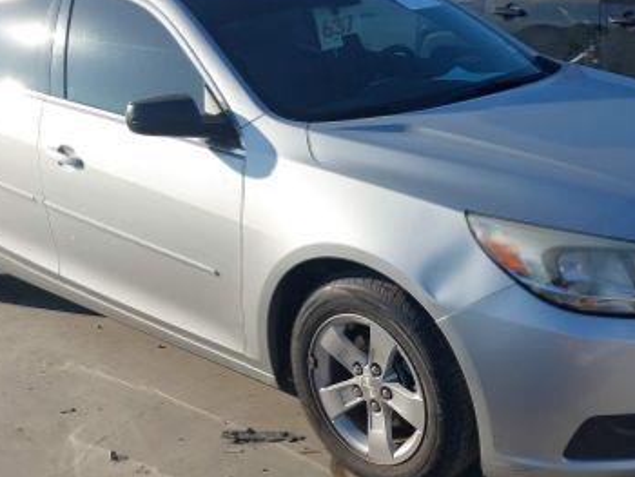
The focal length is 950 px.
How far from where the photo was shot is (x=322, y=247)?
296 centimetres

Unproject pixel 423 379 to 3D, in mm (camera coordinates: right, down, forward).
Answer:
(314, 417, 2810)

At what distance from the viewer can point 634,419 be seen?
2.60 metres

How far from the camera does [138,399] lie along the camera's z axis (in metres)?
3.92

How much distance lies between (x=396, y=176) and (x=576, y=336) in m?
0.74

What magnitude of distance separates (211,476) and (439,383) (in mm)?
1015

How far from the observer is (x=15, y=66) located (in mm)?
4327

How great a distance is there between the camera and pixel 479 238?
2.67 m

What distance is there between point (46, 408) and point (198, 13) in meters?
1.67

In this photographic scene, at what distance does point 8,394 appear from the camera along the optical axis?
4065 mm

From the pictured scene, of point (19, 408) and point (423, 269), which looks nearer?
point (423, 269)

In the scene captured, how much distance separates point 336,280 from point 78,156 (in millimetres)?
1369

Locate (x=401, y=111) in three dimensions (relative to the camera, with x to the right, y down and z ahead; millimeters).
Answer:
(302, -454, 3388)

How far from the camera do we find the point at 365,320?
2924 millimetres

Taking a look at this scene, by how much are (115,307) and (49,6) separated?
53.8 inches

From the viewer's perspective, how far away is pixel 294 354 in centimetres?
321

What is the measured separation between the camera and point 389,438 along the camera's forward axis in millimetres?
3053

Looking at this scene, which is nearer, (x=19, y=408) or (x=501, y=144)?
(x=501, y=144)

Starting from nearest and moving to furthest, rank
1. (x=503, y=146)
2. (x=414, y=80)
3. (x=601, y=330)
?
(x=601, y=330) → (x=503, y=146) → (x=414, y=80)

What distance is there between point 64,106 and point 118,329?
1.16 meters

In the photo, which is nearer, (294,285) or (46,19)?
(294,285)

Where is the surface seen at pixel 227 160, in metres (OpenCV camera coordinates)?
(-0.30, -0.27, 3.28)

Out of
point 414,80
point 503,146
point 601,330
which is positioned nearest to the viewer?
point 601,330
